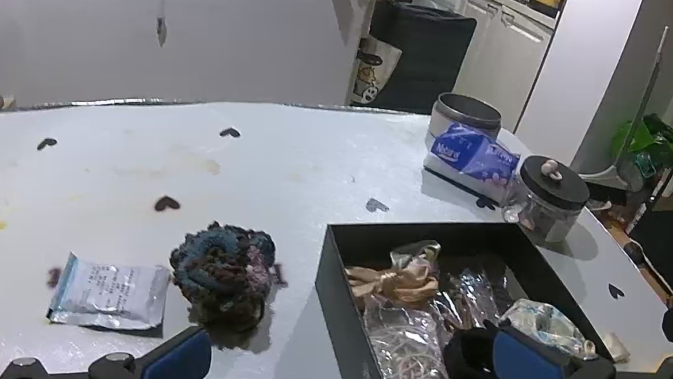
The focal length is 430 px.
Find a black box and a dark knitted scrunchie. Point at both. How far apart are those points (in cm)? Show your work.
Black box: at (336, 300), depth: about 32.2 cm
Dark knitted scrunchie: at (220, 271), depth: about 29.9 cm
Offset across the image: about 8.6 cm
Depth offset = 32.2 - 29.9 = 2.3 cm
Distance = sqrt(offset across the image^2 + depth offset^2) = sqrt(8.6^2 + 2.3^2) = 8.9 cm
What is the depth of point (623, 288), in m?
0.482
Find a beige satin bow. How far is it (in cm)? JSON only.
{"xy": [390, 280], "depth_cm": 35.4}
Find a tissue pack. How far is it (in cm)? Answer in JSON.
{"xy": [471, 155], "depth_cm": 55.4}
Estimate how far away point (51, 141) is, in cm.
45.9
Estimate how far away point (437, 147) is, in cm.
56.3
